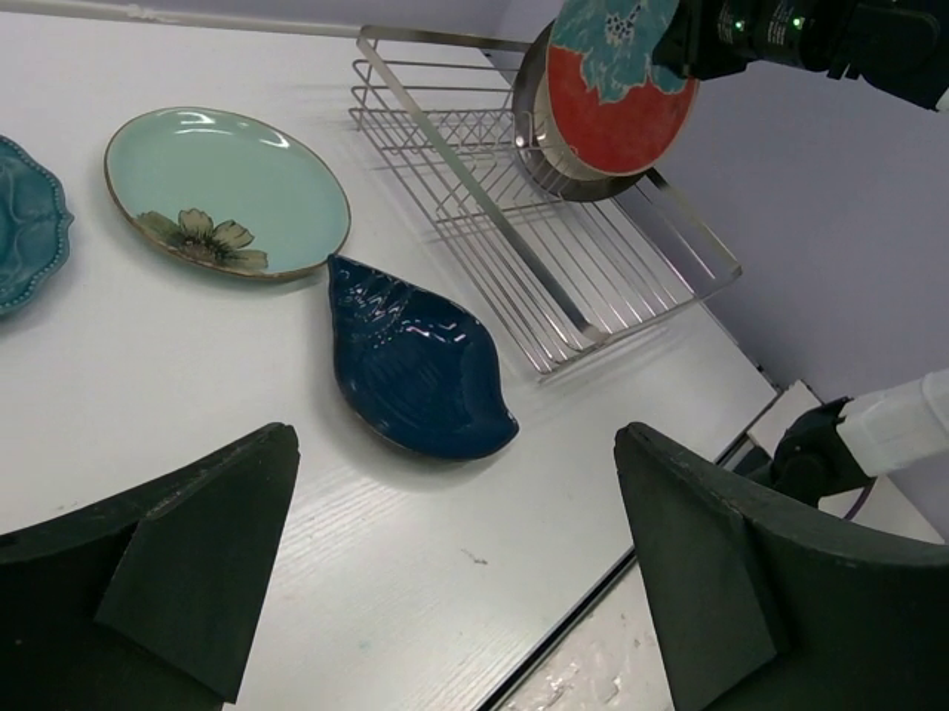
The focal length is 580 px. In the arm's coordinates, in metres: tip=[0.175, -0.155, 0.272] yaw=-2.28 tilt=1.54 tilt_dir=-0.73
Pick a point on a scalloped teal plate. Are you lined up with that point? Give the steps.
Scalloped teal plate: at (34, 215)
Spot straight below the gripper: (266, 638)
Error right in the image: about -0.212 m
Error up in the image: about 0.246 m
Image right, in the arm's axes = (cos(yaw), sin(yaw)) = (cos(-2.28), sin(-2.28)) = (-0.651, -0.759)
Image up, in the arm's axes = (-sin(yaw), cos(yaw)) = (0.759, -0.651)
Move = error right * image right + error up * image up = -0.212 * (-0.651, -0.759) + 0.246 * (0.759, -0.651) = (0.325, 0.001) m
New position = tip + move = (0.175, -0.155) + (0.325, 0.001) = (0.500, -0.154) m
Distance to move = sqrt(0.325^2 + 0.001^2) = 0.325 m
Lined up (within 0.02 m)? 0.325 >= 0.02, so no
